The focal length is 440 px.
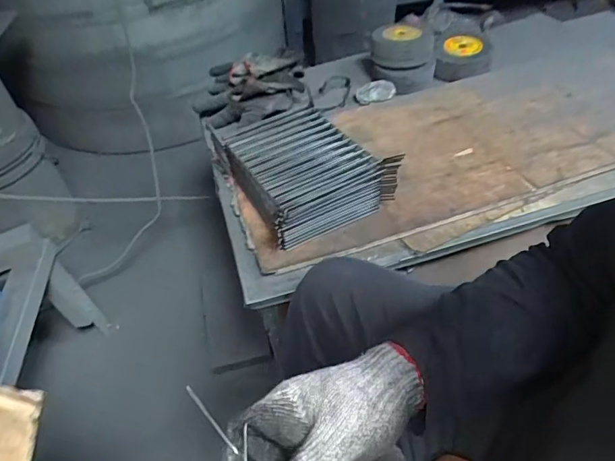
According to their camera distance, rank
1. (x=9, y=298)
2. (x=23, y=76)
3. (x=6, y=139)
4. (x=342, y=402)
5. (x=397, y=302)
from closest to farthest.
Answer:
(x=342, y=402) < (x=397, y=302) < (x=9, y=298) < (x=6, y=139) < (x=23, y=76)

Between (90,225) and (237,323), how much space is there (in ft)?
2.164

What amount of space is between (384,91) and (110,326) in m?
0.930

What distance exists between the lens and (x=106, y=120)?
1524 millimetres

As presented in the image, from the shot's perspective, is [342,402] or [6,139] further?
[6,139]

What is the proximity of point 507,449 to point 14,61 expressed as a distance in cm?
167.5

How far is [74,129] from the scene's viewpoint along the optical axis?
1.593 metres

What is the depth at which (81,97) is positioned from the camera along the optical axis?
1.460 meters

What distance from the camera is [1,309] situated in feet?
2.685

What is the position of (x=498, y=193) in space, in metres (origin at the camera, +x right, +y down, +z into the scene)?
(0.337, -0.066, 0.771)

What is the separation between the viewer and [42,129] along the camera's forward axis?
1.636 m

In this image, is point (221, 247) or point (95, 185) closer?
point (221, 247)

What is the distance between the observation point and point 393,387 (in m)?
0.329

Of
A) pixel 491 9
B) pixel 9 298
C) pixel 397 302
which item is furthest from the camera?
pixel 491 9

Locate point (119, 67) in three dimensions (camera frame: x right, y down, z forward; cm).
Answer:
(-55.5, -48.4, 128.8)

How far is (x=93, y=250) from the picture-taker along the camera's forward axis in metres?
1.431

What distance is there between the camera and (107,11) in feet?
3.806

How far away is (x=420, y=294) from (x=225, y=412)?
26.50 inches

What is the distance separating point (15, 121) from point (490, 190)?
1193mm

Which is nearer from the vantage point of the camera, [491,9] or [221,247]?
[221,247]

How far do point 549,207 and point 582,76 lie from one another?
1.877 feet

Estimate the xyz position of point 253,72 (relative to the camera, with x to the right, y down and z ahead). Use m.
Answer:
(-0.113, -0.330, 0.908)

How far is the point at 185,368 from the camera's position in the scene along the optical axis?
3.825 ft
